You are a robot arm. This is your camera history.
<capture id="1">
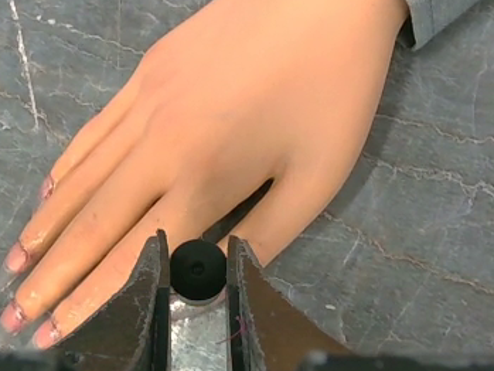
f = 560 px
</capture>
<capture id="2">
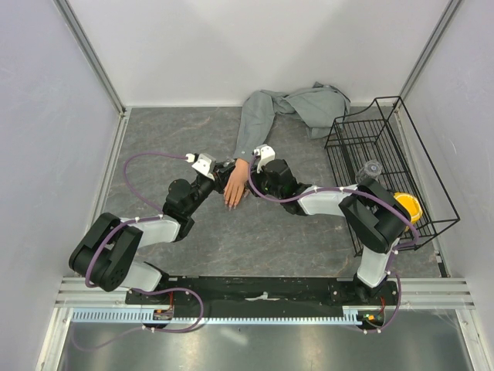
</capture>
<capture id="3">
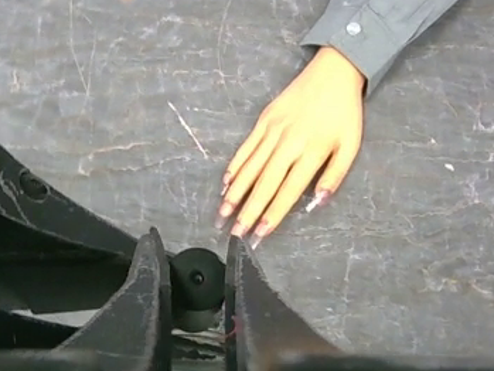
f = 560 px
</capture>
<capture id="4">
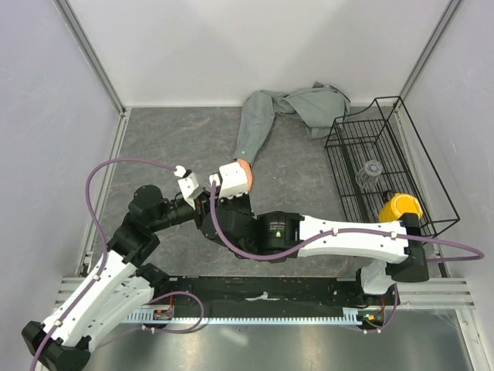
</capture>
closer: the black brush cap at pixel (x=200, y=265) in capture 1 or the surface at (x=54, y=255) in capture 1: The black brush cap at pixel (x=200, y=265) in capture 1
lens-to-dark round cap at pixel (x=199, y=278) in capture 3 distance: 0.139 metres
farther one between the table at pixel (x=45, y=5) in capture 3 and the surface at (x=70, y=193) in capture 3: The table at pixel (x=45, y=5) in capture 3
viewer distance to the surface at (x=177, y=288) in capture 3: 0.136 metres
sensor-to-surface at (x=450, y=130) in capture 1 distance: 0.194 metres
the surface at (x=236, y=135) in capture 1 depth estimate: 0.177 metres
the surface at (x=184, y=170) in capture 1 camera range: 0.181 metres
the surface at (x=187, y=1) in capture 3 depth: 0.553 metres
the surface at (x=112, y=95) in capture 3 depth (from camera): 0.505 metres
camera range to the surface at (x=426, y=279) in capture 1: 0.187 metres
